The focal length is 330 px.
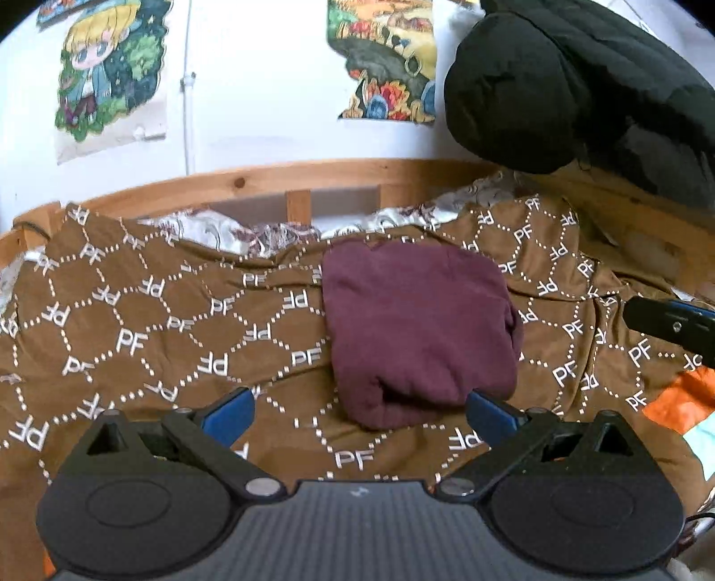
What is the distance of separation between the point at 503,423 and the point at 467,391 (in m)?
0.169

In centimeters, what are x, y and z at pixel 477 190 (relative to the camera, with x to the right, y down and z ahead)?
(23.3, -23.9, 60.7)

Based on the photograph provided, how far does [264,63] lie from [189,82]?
0.504 ft

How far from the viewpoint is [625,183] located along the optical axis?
451 millimetres

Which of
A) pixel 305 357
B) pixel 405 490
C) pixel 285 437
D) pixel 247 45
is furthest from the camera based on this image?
pixel 247 45

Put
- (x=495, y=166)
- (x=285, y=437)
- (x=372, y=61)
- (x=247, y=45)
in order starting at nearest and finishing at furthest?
(x=285, y=437) → (x=247, y=45) → (x=372, y=61) → (x=495, y=166)

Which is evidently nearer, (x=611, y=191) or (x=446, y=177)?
(x=611, y=191)

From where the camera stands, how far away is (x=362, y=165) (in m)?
0.605

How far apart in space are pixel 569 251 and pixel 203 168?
67.2cm

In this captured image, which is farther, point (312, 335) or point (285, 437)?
point (312, 335)

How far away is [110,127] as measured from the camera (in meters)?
0.431

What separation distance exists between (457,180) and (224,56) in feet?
1.876

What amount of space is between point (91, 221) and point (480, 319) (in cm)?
51.0

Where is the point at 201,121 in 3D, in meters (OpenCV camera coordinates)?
(-0.308, -0.363, 0.512)

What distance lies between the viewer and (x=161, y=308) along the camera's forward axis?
35.7 centimetres

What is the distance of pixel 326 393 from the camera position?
320 mm

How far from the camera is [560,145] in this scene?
42.0cm

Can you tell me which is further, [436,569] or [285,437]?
[285,437]

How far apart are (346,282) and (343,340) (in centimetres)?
14.4

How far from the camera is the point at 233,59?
1.557 ft

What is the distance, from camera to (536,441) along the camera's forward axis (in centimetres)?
7.3

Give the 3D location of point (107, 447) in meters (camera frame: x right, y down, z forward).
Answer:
(-0.074, 0.040, 0.069)

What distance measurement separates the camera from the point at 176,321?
0.358m
